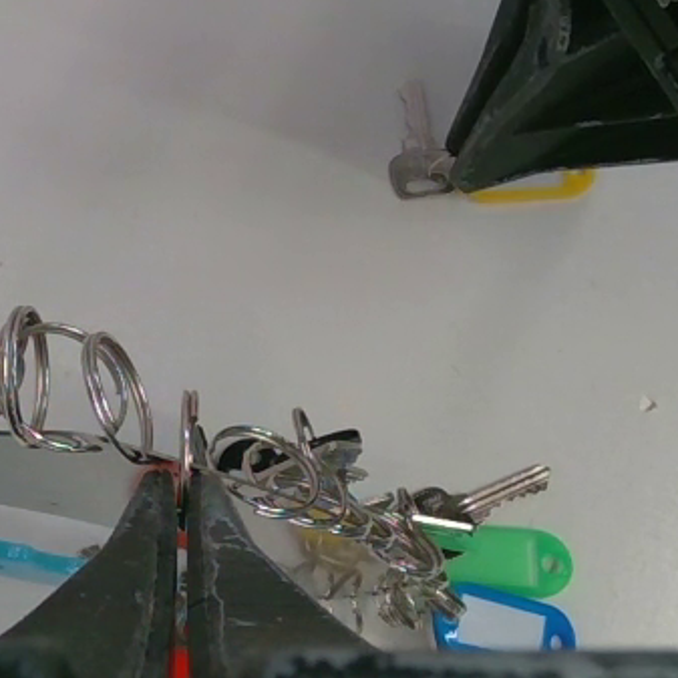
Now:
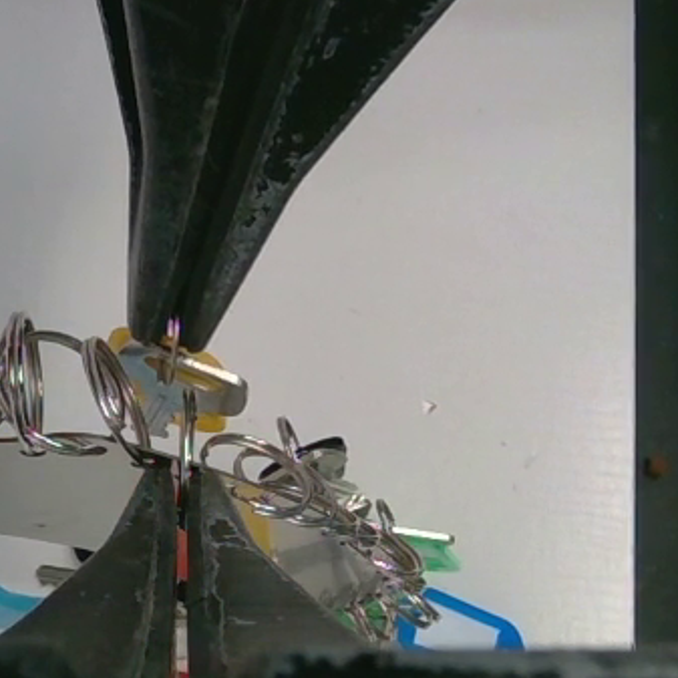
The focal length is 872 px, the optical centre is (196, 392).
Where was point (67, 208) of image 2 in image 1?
[314, 98]
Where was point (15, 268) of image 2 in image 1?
[246, 148]
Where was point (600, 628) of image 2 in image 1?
out of view
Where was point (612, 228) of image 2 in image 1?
out of view
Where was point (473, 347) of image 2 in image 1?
out of view
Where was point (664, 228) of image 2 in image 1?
out of view
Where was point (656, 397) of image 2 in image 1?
out of view
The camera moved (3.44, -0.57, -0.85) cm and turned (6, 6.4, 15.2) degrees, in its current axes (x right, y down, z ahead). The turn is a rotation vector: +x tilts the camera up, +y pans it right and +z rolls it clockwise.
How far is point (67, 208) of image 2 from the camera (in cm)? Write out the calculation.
In image 1: (314, 98)
Lens distortion: small
Corrected for the turn = (314, 98) rotated by (-6, -6.4, -15.2) degrees = (148, 190)
Parallax in x = 148 - 67 = 81 px
Pixels from centre = 148 - 196 = -48 px
Depth = (focal length * move right - pixels from centre * move ahead) / parallax = (872 * 3.44 - (-48) * (-0.85)) / 81 = (2999.68 - 40.8) / 81 = 2958.88 / 81 = 36.5 cm
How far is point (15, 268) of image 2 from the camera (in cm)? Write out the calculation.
In image 1: (246, 148)
Lens distortion: small
Corrected for the turn = (246, 148) rotated by (-6, -6.4, -15.2) degrees = (97, 251)
Parallax in x = 97 - 15 = 82 px
Pixels from centre = 97 - 196 = -99 px
Depth = (focal length * move right - pixels from centre * move ahead) / parallax = (872 * 3.44 - (-99) * (-0.85)) / 82 = (2999.68 - 84.15) / 82 = 2915.53 / 82 = 35.6 cm
